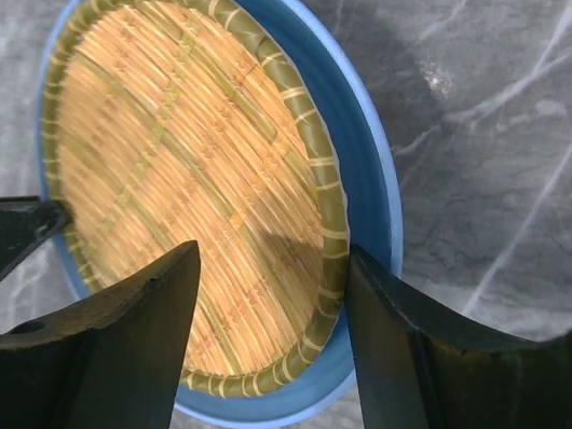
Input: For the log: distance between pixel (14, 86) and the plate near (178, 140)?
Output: 19.7 cm
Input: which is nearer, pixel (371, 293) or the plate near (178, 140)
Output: Pixel (371, 293)
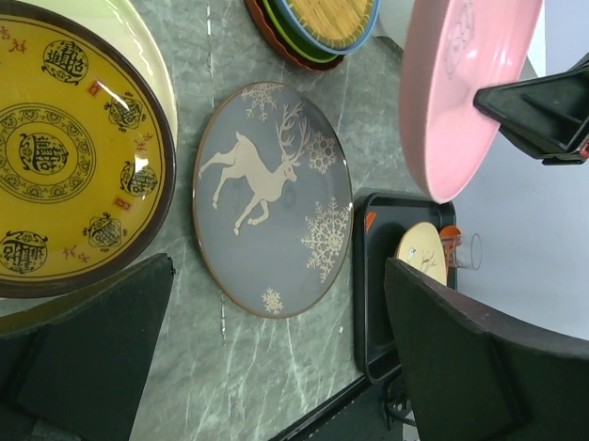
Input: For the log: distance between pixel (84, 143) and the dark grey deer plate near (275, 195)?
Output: 17.1 cm
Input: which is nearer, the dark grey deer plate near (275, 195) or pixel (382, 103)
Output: The dark grey deer plate near (275, 195)
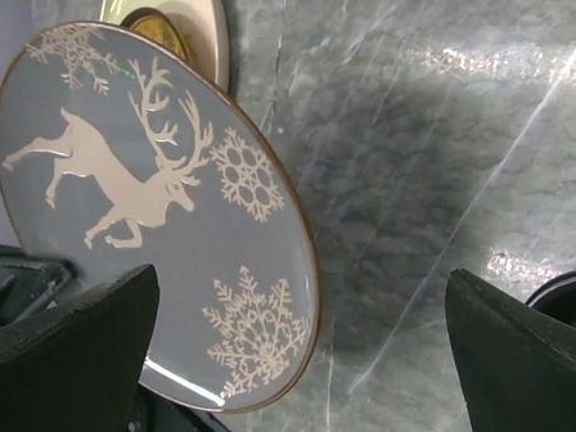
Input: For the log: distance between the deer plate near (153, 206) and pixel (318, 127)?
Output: 11.0 cm
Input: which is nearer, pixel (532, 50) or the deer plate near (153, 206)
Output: Pixel (532, 50)
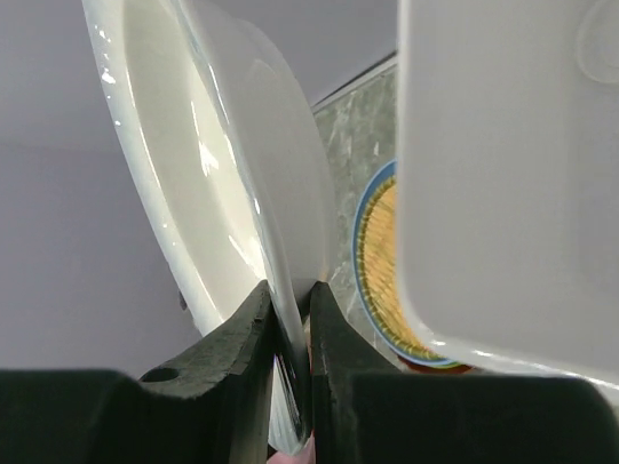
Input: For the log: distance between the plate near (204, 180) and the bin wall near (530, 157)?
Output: 20.4 cm
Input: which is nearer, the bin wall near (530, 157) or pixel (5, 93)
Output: The bin wall near (530, 157)
